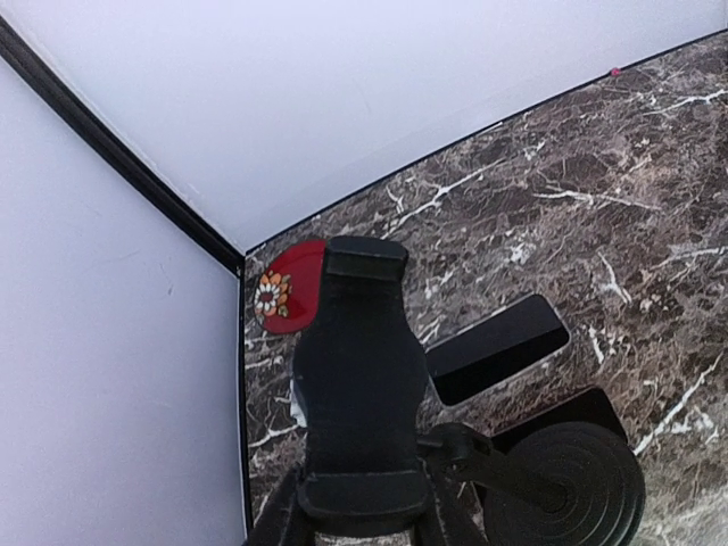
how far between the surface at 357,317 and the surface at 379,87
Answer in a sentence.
The segment joining the surface at 357,317 and the surface at 379,87 has a length of 0.518 metres.
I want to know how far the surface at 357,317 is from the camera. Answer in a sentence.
Relative to the camera, the surface at 357,317 sits at a depth of 0.103 metres.
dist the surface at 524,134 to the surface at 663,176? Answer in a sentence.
The actual distance between the surface at 524,134 and the surface at 663,176 is close to 0.221 metres.
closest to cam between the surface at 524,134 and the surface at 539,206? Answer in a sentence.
Of the surface at 524,134 and the surface at 539,206, the camera is closer to the surface at 539,206.
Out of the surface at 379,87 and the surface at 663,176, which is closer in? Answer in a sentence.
Weighing the surface at 379,87 against the surface at 663,176 for camera distance, the nearer is the surface at 663,176.
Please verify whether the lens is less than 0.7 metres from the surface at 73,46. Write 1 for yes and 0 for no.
1
